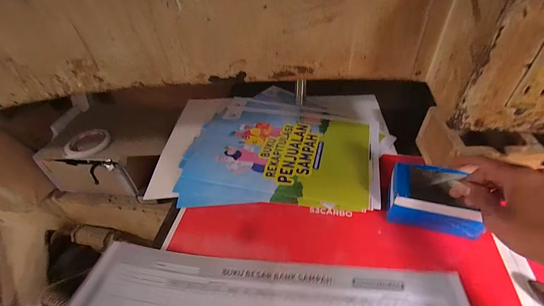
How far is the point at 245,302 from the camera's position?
13.05 inches

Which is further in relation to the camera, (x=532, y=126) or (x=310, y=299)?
(x=310, y=299)

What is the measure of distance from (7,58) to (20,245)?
0.810 metres

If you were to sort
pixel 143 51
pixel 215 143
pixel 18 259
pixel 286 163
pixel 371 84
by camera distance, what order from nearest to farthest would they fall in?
pixel 143 51 < pixel 286 163 < pixel 215 143 < pixel 371 84 < pixel 18 259

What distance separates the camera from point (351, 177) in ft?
1.465

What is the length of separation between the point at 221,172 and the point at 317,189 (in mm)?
162

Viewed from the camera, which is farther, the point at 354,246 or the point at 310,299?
the point at 354,246

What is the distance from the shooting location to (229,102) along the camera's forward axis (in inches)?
25.27

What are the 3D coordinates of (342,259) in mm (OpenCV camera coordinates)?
(94, 143, 366)

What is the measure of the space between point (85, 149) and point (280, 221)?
530mm

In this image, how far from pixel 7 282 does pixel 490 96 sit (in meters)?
1.394

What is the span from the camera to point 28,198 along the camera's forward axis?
698 mm

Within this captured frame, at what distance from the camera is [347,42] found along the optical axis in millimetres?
325

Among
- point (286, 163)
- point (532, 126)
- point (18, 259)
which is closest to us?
point (532, 126)

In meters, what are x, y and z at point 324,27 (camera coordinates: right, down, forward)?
(0.061, -0.146, 0.317)

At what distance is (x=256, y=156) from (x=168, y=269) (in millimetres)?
229

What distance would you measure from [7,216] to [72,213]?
290mm

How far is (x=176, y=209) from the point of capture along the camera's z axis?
0.437 m

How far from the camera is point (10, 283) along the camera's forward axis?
93.1 cm

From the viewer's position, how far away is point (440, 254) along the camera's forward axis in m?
0.363

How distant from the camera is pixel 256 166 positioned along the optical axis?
0.472 m

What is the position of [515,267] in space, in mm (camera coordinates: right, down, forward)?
(307, 145, 344)

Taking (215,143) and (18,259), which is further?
(18,259)
